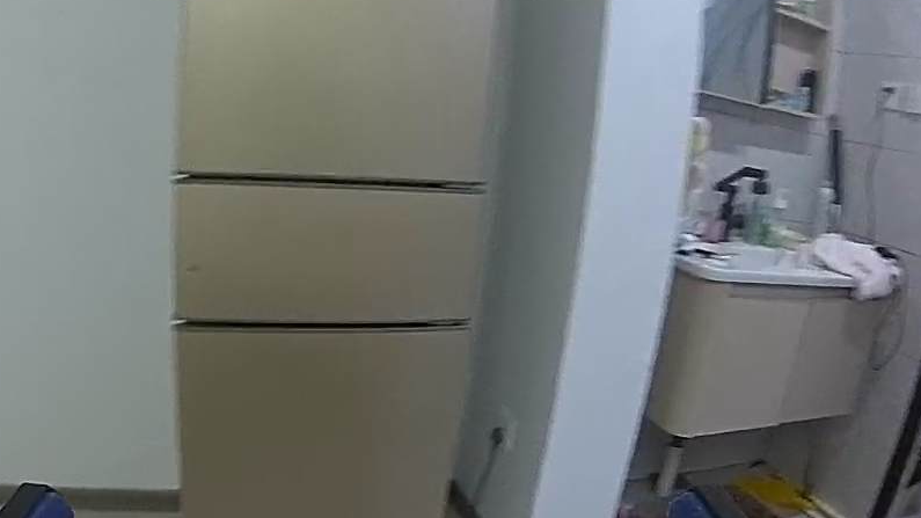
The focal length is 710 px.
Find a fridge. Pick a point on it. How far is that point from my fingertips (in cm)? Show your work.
Where the fingertips would meet: at (369, 469), depth: about 13.1 cm
Fridge: at (336, 57), depth: about 111.0 cm
Forward = object depth - fingertip depth = 111.0 - 13.1 = 97.9 cm
Right of the fingertips: about -5.6 cm
Down from the fingertips: about -40.0 cm
Straight-line distance = sqrt(forward^2 + right^2 + down^2) = sqrt(97.9^2 + (-5.6)^2 + (-40.0)^2) = 105.9 cm
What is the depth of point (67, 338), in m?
1.653
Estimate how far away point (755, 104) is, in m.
1.834
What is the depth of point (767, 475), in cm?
220.1
